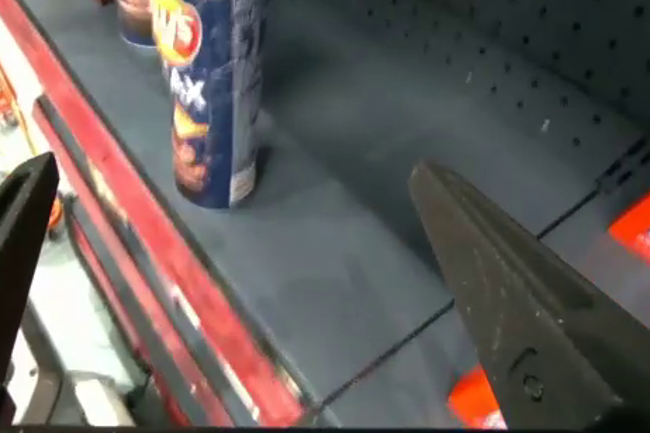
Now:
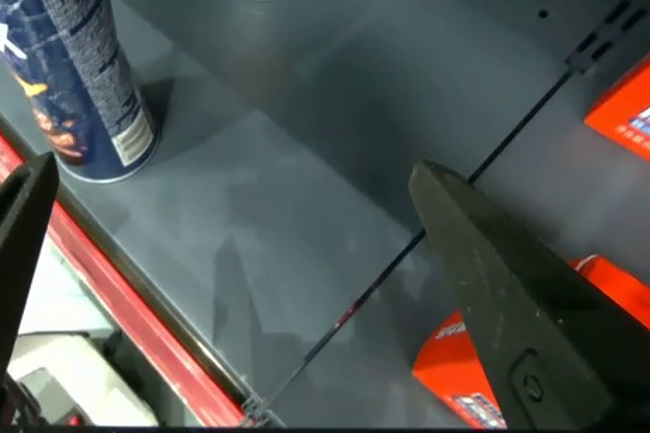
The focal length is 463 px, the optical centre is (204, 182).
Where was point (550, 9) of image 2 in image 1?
[582, 138]
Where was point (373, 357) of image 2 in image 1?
[415, 385]
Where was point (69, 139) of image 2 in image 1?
[201, 171]
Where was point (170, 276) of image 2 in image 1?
[254, 293]
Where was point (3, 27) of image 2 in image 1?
[200, 83]
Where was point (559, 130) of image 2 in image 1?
[585, 234]
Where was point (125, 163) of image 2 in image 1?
[231, 200]
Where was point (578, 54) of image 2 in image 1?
[606, 177]
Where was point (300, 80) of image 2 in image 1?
[371, 163]
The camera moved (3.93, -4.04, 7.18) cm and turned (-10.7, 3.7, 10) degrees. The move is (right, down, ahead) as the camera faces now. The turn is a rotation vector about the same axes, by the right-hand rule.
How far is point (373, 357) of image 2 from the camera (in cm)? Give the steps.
In image 1: (415, 385)
Lens distortion: small
Without the rotation = (415, 385) rotated by (10.7, -3.7, -10) degrees = (392, 252)
Disparity in y = 252 - 357 = -105 px
Pixels from centre = 252 - 182 = 70 px
Depth = (focal length * move down - pixels from centre * move ahead) / disparity = (463 * (-4.04) - 70 * 7.18) / (-105) = (-1870.52 - 502.6) / (-105) = -2373.12 / (-105) = 22.6 cm
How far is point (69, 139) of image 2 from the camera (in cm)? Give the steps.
In image 1: (201, 171)
Lens distortion: small
Without the rotation = (201, 171) rotated by (10.7, -3.7, -10) degrees = (161, 87)
Disparity in x = 161 - 69 = 92 px
Pixels from centre = 161 - 204 = -43 px
Depth = (focal length * move right - pixels from centre * move ahead) / disparity = (463 * 3.93 - (-43) * 7.18) / 92 = (1819.59 - (-308.74)) / 92 = 2128.33 / 92 = 23.1 cm
